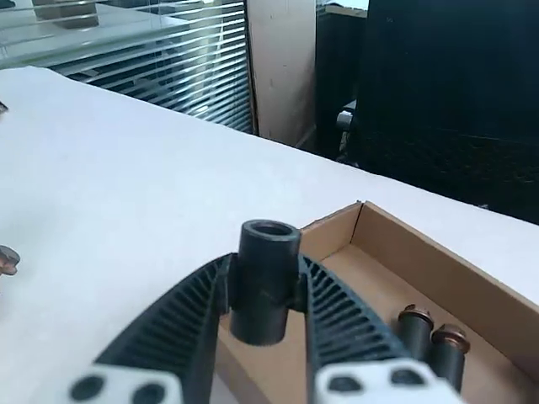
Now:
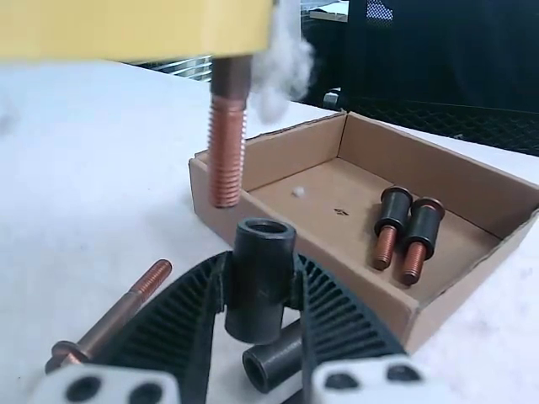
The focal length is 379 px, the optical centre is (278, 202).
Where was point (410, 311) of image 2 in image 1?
out of view
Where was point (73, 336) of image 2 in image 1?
out of view
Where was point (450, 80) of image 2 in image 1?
[471, 110]
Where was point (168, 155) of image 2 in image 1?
[169, 227]
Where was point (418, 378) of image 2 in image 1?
on the gripper
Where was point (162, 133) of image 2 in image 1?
[164, 193]
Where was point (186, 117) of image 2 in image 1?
[190, 168]
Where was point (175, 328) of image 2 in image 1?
on the gripper
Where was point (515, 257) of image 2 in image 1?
out of view
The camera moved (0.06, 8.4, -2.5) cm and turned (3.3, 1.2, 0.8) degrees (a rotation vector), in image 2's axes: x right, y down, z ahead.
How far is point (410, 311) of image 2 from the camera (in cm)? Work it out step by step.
In image 1: out of view, so can't triangulate
Estimated depth ≈ 13.6 cm
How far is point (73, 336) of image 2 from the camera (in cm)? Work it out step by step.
In image 1: out of view, so can't triangulate
Estimated depth ≈ 17.7 cm
